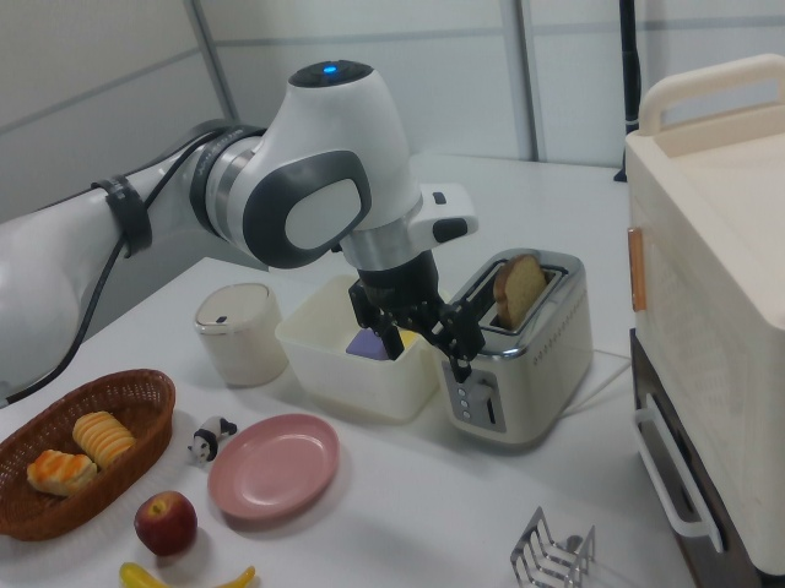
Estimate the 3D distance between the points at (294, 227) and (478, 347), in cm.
25.6
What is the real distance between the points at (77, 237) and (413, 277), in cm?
29.3
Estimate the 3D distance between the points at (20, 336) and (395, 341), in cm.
43.5
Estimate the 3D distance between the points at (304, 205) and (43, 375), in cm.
21.9
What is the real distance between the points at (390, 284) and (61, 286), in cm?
29.6
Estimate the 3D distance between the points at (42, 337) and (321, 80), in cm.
28.1
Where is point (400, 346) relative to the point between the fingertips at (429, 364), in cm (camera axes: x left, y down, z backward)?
3.2, -1.8, -2.5
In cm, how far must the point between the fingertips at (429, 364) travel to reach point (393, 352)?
4.5
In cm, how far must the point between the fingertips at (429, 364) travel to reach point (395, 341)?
4.8
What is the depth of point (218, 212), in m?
0.600
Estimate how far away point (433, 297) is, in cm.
72.6
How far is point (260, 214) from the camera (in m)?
0.567
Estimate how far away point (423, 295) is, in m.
0.716
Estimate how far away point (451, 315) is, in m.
0.711
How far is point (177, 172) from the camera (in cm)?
63.6
